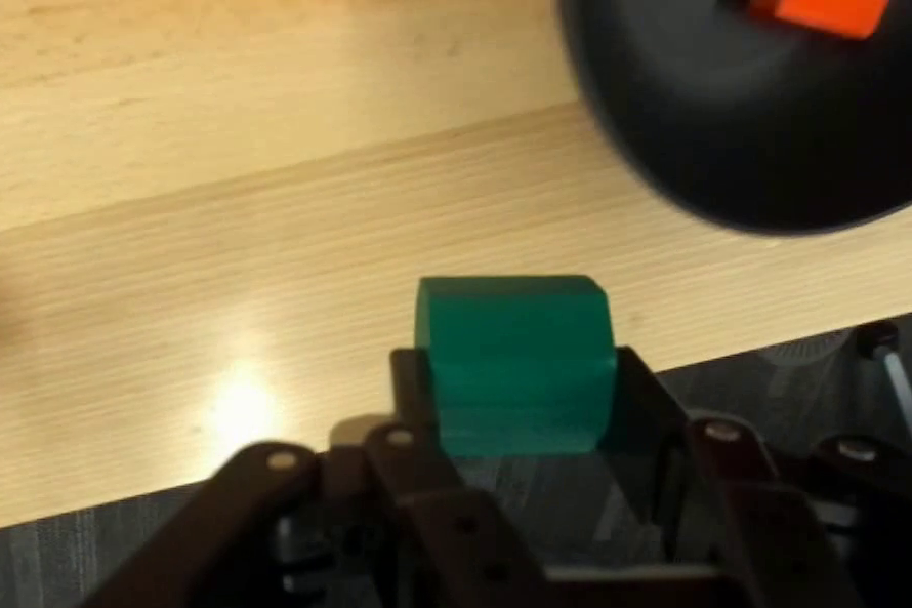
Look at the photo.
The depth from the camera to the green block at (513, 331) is 0.15 meters.
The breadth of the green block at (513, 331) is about 0.04 meters.
